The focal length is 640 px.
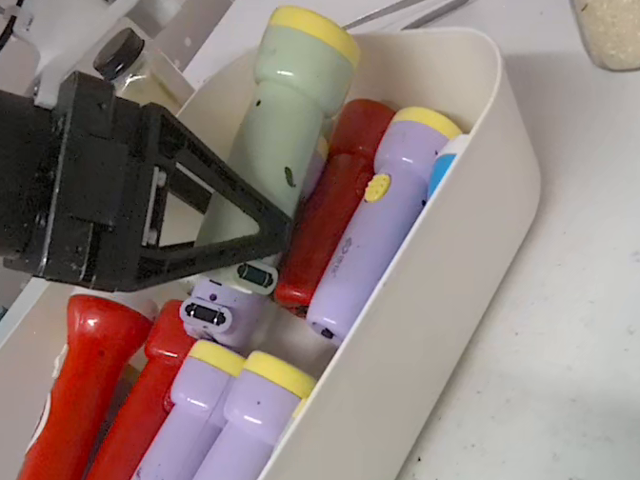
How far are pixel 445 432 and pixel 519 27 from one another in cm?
26.1

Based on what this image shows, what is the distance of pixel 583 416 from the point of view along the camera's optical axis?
0.24 metres

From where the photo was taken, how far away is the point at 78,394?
35.1 cm

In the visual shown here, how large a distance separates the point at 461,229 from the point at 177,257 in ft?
0.37

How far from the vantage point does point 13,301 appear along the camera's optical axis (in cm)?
69.8

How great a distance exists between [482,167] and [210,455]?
6.66 inches

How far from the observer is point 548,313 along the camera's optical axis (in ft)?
0.90

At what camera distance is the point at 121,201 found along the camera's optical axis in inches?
9.02

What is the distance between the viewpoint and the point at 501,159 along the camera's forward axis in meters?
0.27

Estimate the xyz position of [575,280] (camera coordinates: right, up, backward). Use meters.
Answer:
(0.115, -0.017, -0.276)

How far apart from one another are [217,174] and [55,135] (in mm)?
59

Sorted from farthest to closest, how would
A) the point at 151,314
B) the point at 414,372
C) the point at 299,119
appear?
the point at 151,314, the point at 299,119, the point at 414,372

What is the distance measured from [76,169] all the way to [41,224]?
0.087ft

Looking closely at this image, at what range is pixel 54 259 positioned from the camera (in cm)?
21.7

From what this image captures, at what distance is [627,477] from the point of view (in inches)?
8.45

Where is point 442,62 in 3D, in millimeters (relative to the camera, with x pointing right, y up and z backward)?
(62, 81, -318)

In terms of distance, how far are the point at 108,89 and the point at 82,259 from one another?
0.05 metres

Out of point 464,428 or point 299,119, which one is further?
point 299,119

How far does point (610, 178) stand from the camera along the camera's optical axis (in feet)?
0.97

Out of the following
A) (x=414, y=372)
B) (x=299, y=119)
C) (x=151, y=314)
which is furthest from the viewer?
(x=151, y=314)

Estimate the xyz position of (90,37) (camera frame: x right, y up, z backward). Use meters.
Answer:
(-0.086, 0.071, -0.259)

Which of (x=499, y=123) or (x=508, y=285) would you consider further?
(x=508, y=285)

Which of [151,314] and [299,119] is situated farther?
[151,314]
